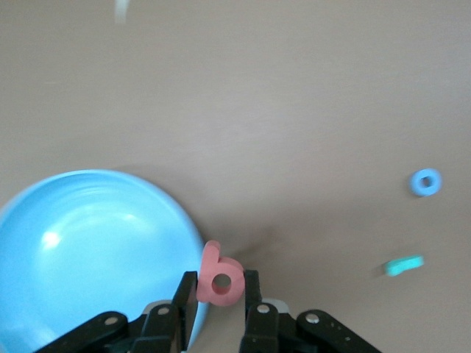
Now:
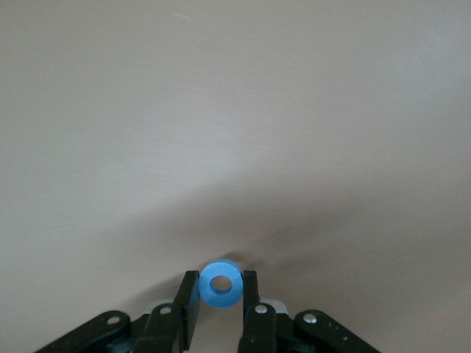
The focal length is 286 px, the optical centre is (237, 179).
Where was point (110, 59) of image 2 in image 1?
[318, 17]
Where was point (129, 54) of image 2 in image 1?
[330, 14]
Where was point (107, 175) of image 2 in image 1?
[310, 95]
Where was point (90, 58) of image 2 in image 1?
[304, 15]
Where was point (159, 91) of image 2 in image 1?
[349, 41]
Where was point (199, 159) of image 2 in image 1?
[373, 90]
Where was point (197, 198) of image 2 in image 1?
[369, 116]
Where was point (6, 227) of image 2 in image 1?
[241, 124]
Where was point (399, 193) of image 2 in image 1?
out of view
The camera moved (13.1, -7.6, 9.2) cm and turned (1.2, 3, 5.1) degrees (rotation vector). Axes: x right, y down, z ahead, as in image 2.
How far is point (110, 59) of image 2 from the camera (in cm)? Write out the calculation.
Match in image 1: (318, 17)
Lens distortion: small
Without the rotation = (318, 17) rotated by (-1.2, -3, -5.1) degrees = (287, 21)
Disparity in x = 287 - 110 = 177 px
Pixels from centre = 287 - 237 = 50 px
Depth = (focal length · move right - pixels from centre · move ahead) / disparity = (286 · 13.1 - 50 · 9.2) / 177 = (3746.6 - 460) / 177 = 3286.6 / 177 = 18.6 cm
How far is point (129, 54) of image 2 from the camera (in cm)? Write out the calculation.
Match in image 1: (330, 14)
Lens distortion: small
Without the rotation = (330, 14) rotated by (-1.2, -3, -5.1) degrees = (298, 17)
Disparity in x = 298 - 129 = 169 px
Pixels from centre = 298 - 237 = 61 px
Depth = (focal length · move right - pixels from centre · move ahead) / disparity = (286 · 13.1 - 61 · 9.2) / 169 = (3746.6 - 561.2) / 169 = 3185.4 / 169 = 18.8 cm
